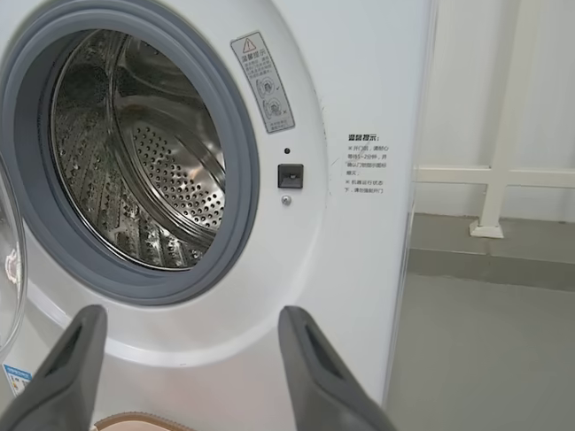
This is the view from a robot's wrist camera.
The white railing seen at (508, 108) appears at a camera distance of 110 centimeters.
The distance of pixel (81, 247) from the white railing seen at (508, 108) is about 97 centimeters.
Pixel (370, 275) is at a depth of 40 centimeters.
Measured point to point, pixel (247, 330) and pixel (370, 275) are 15 centimeters apart.
